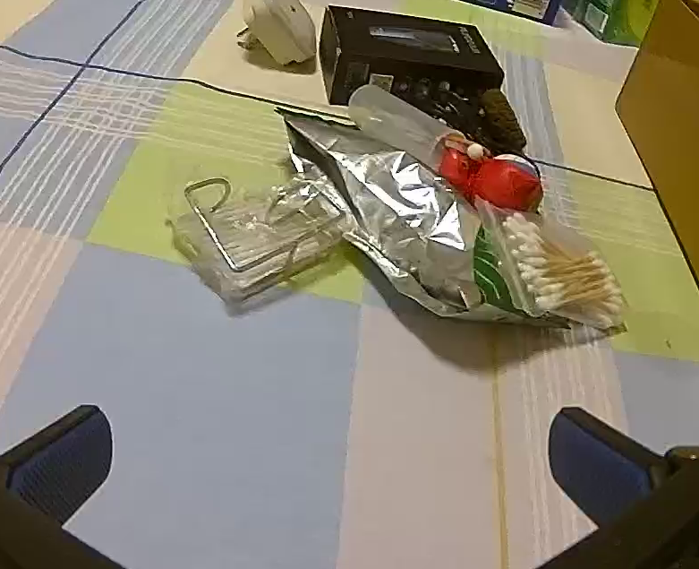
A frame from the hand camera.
<question>What is the direct line distance between the spot at (x=55, y=309) and the spot at (x=318, y=436)? In centimetres, please.</question>
<answer>About 13.7 cm</answer>
<question>Say which is nearer to the lens: the spot at (x=355, y=306) or the spot at (x=220, y=470).</question>
<answer>The spot at (x=220, y=470)</answer>
<question>Based on this photo, what's the distance between the spot at (x=220, y=470) and the spot at (x=402, y=280)? In centimetres, please.</question>
<answer>About 13.1 cm</answer>
<question>Need depth of the spot at (x=318, y=436) from the camera. In centimetres, please.</question>
<answer>About 28.3 cm</answer>
<question>Tell me the distance from the viewpoint to the spot at (x=402, y=280). In centimetres, please.</question>
<answer>About 33.2 cm</answer>
<question>Would you say the spot at (x=55, y=309) or the spot at (x=681, y=342) is farther from the camera?</question>
<answer>The spot at (x=681, y=342)</answer>
<question>Looking at this photo, what's the depth of the spot at (x=98, y=83)? In centimetres, please.</question>
<answer>About 42.7 cm</answer>
